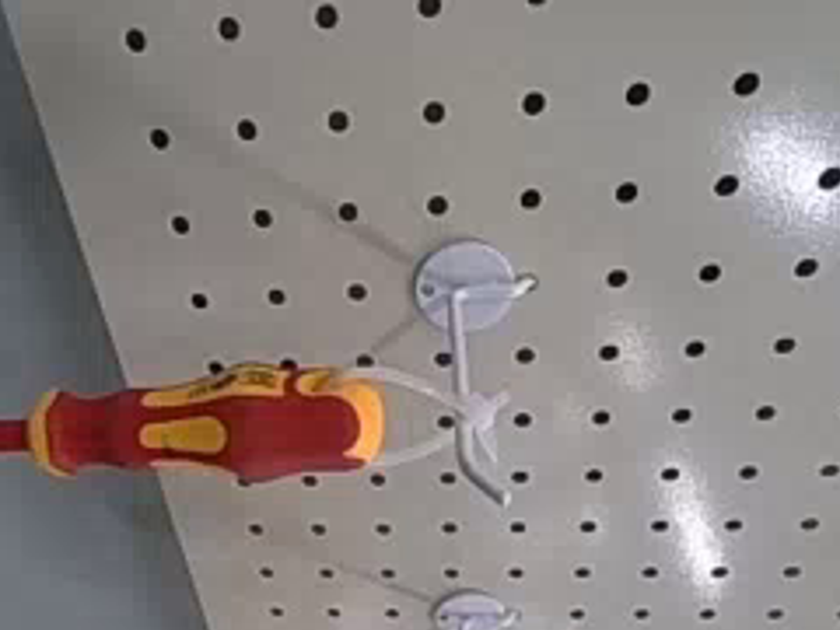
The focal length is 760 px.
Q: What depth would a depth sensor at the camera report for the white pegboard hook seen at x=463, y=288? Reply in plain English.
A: The range from the camera to the white pegboard hook seen at x=463, y=288 is 10.0 in.
